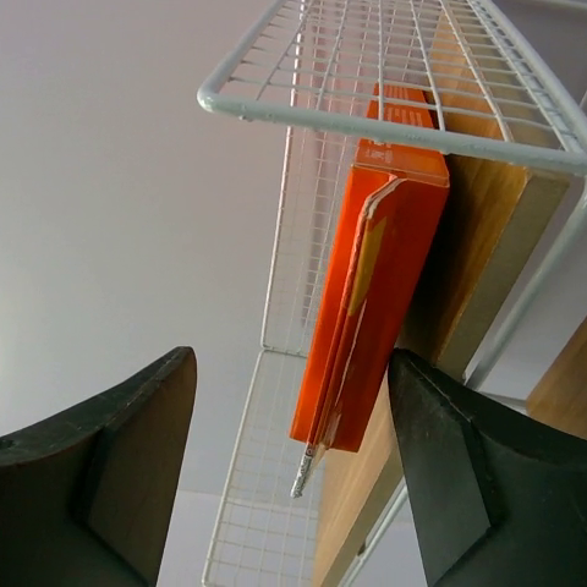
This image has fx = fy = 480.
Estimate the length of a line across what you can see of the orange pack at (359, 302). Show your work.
True span ≈ 2.2 cm
Opposite edges: (323, 293), (403, 314)
Apparent span = sqrt((403 - 323)^2 + (314 - 293)^2) = 83 px
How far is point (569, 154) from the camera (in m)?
0.089
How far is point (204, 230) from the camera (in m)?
0.366
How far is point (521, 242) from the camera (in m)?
0.106
